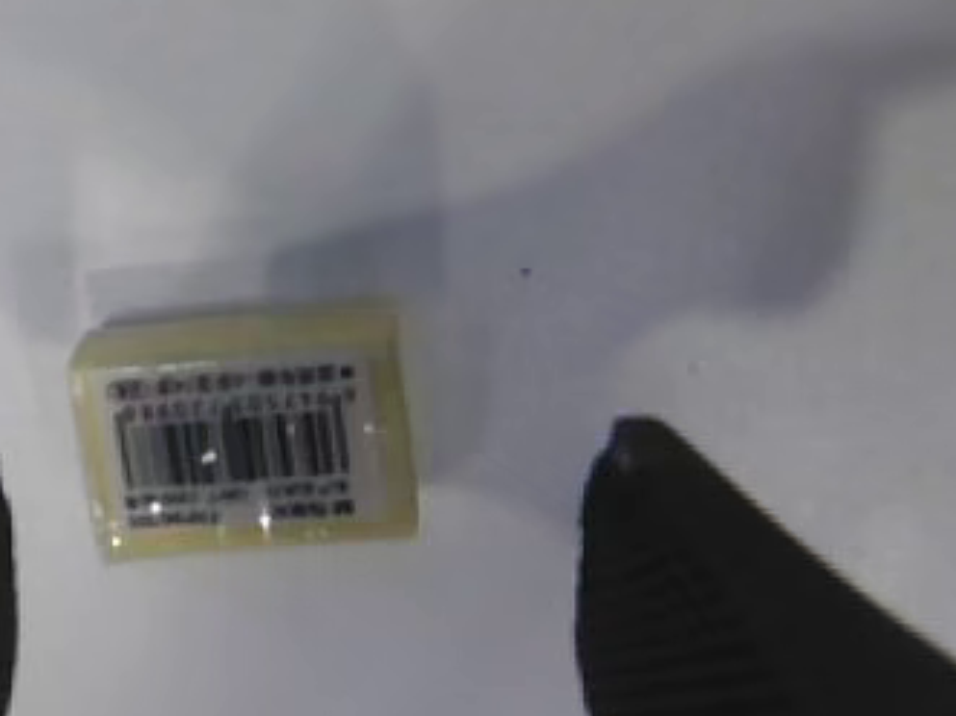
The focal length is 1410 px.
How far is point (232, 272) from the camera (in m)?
0.147
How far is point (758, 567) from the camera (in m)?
0.092
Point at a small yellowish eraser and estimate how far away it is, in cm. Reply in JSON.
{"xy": [241, 431], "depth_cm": 14.0}
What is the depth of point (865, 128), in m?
0.137
